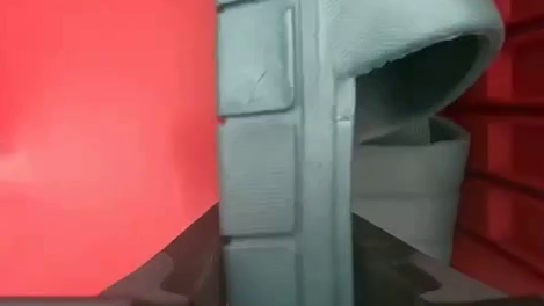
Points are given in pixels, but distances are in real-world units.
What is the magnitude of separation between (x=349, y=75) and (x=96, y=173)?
0.191 m

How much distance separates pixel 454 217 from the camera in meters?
0.173

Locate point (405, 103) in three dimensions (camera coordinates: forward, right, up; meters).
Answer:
(0.142, 0.049, 0.018)

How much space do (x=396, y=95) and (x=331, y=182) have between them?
78mm

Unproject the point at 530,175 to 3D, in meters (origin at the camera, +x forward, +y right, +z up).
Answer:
(0.138, 0.090, -0.008)

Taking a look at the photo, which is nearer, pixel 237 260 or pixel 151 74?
pixel 237 260

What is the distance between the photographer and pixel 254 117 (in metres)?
0.080

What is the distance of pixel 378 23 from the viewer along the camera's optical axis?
0.260 ft

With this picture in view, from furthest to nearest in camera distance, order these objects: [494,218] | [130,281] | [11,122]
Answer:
[11,122], [494,218], [130,281]

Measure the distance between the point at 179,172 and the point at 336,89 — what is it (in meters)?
0.165

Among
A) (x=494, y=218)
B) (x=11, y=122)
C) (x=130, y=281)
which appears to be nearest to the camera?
(x=130, y=281)

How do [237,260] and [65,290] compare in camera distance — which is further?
[65,290]

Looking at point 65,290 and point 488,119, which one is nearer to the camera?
point 488,119

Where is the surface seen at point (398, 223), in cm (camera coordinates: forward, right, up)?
(17.0, 5.5, -3.1)

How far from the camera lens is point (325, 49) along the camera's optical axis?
79 millimetres

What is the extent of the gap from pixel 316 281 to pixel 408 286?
0.020 metres

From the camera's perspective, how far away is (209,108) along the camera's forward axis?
221 millimetres

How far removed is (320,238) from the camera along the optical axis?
3.09 inches

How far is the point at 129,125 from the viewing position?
22.0 centimetres

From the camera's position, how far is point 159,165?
225 millimetres

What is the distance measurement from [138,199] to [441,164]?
167 mm

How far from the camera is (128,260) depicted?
23.0 cm

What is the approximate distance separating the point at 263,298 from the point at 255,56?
52mm
